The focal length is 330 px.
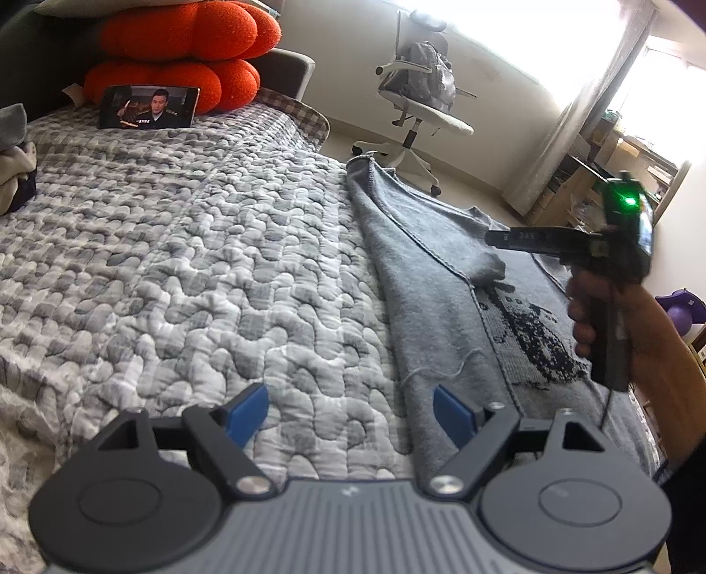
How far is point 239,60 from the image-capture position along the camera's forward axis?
1.599 ft

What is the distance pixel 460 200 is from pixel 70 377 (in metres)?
2.14

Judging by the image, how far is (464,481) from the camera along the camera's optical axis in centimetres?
6.0

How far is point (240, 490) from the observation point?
5.7 cm

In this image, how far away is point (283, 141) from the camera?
1.834 ft

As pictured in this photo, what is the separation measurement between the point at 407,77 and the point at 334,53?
65.2 centimetres

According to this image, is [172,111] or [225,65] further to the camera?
[225,65]

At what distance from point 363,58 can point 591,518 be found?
7.824 ft

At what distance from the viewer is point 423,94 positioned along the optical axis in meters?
1.43

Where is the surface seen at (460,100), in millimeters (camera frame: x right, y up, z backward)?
(788, 1494, -1904)

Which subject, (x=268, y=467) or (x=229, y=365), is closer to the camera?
(x=268, y=467)

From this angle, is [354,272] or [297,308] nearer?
[297,308]

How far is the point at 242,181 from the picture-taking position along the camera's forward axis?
310mm

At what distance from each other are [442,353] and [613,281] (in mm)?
167

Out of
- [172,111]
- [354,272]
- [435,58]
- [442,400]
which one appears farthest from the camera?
[435,58]

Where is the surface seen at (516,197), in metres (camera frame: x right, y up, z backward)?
(1.296, 0.887, -2.229)

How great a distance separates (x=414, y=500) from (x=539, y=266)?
48.8cm

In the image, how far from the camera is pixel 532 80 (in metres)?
1.73

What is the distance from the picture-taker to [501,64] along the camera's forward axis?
168.6cm

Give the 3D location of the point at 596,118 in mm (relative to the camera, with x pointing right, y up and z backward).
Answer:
(1984, 1542, -1738)

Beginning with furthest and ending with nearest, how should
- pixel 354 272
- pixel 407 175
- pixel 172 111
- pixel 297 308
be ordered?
1. pixel 407 175
2. pixel 172 111
3. pixel 354 272
4. pixel 297 308

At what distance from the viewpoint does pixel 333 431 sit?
160 mm

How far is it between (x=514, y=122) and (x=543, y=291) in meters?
2.35
